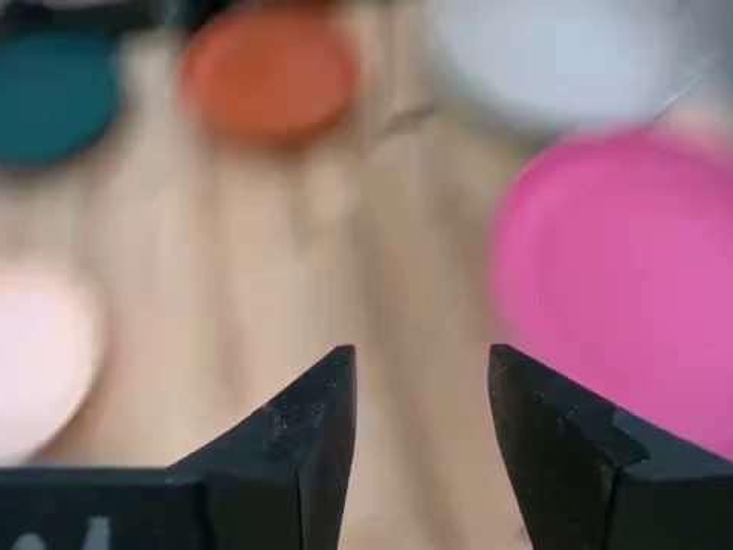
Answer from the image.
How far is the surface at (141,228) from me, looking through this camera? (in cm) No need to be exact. ~48 centimeters.
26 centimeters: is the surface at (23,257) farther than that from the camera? Yes.
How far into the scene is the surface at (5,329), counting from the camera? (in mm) ~436 millimeters.
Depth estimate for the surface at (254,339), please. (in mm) ~431 millimeters.
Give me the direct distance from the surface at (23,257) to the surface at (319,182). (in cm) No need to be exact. ~29 centimeters.
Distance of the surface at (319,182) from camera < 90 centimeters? Yes.
